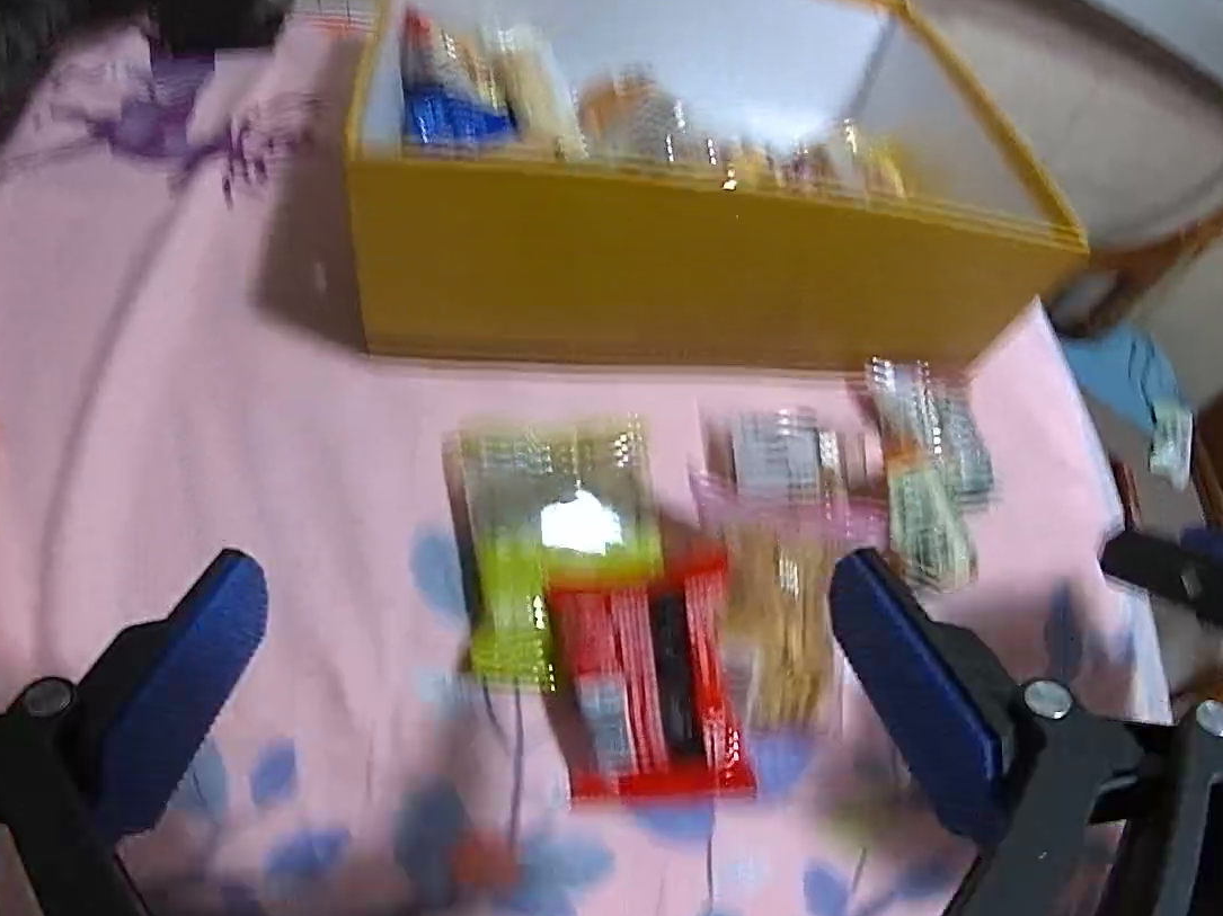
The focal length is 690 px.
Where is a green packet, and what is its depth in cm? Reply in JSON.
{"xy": [556, 500], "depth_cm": 26.2}
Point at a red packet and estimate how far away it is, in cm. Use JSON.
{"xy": [637, 648], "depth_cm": 21.0}
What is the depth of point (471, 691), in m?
0.230
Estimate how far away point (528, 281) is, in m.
0.259
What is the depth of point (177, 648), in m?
0.080
